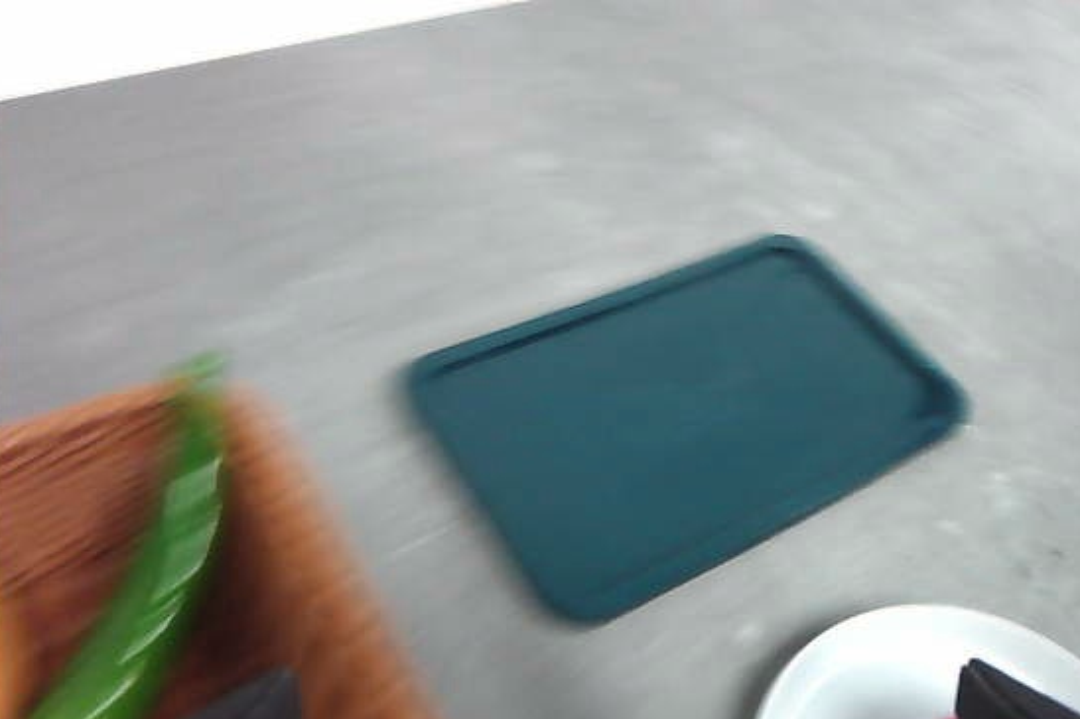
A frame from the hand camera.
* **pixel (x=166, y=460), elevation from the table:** 1.8 inches
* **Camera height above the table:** 13.6 inches
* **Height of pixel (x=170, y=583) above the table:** 1.6 inches
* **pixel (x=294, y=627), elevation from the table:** 1.2 inches
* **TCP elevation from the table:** 9.0 inches
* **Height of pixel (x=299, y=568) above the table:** 2.1 inches
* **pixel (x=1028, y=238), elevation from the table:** 0.0 inches
